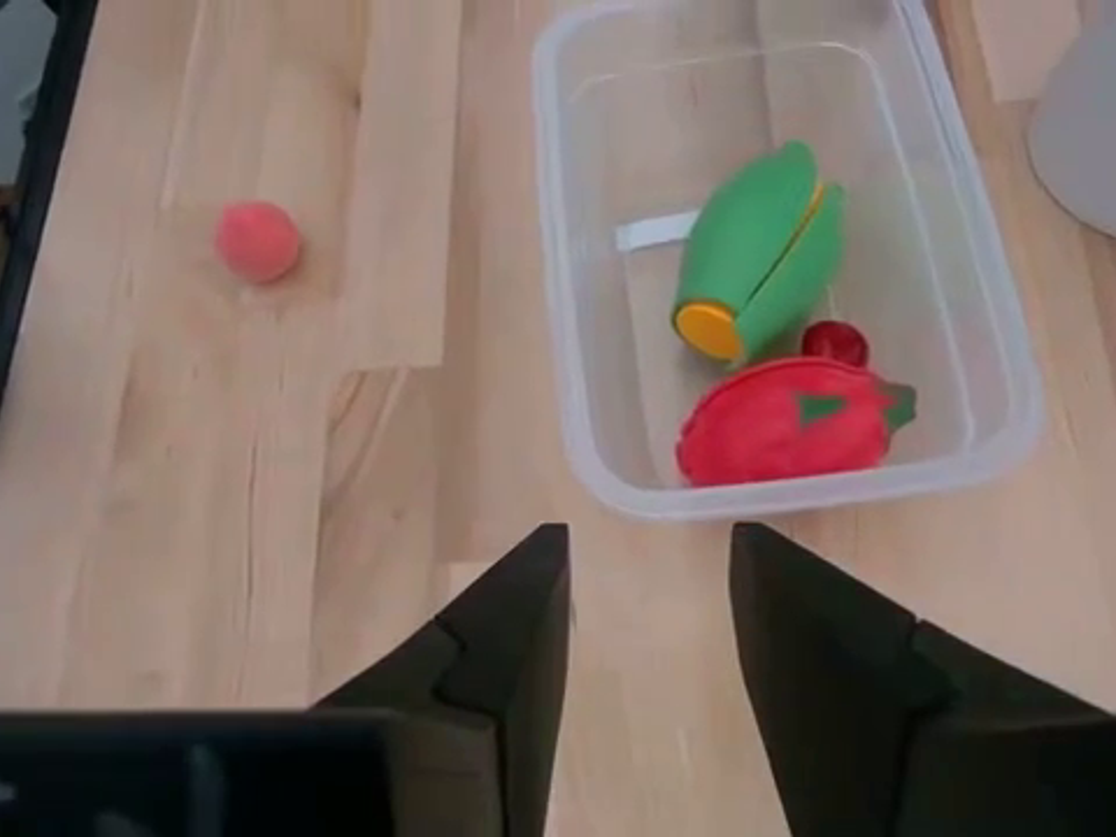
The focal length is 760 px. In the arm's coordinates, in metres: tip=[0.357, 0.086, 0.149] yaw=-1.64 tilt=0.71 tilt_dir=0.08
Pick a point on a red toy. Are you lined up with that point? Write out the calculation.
Red toy: at (796, 424)
Spot straight below the gripper: (679, 632)
Error right in the picture ≈ 0.038 m
Error up in the picture ≈ 0.058 m
Picture right, in the arm's axes = (cos(yaw), sin(yaw)) = (cos(-1.64), sin(-1.64)) = (-0.069, -0.998)
Picture up, in the arm's axes = (-sin(yaw), cos(yaw)) = (0.998, -0.069)
Move = error right · picture right + error up · picture up = 0.038 · (-0.069, -0.998) + 0.058 · (0.998, -0.069) = (0.055, -0.042) m
Goal = tip + move = (0.357, 0.086) + (0.055, -0.042) = (0.412, 0.044) m
Distance to move = √(0.055² + (-0.042)²) = 0.069 m
Lined up (within 0.02 m)? 0.069 ≥ 0.02, so no
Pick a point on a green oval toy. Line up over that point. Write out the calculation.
Green oval toy: at (756, 245)
Spot straight below the gripper: (679, 632)
Error right in the picture ≈ 0.030 m
Error up in the picture ≈ 0.120 m
Picture right, in the arm's axes = (cos(yaw), sin(yaw)) = (cos(-1.64), sin(-1.64)) = (-0.069, -0.998)
Picture up, in the arm's axes = (-sin(yaw), cos(yaw)) = (0.998, -0.069)
Move = error right · picture right + error up · picture up = 0.030 · (-0.069, -0.998) + 0.120 · (0.998, -0.069) = (0.118, -0.038) m
Goal = tip + move = (0.357, 0.086) + (0.118, -0.038) = (0.475, 0.048) m
Distance to move = √(0.118² + (-0.038)²) = 0.124 m
Lined up before moving (within 0.02 m)? 0.124 ≥ 0.02, so no
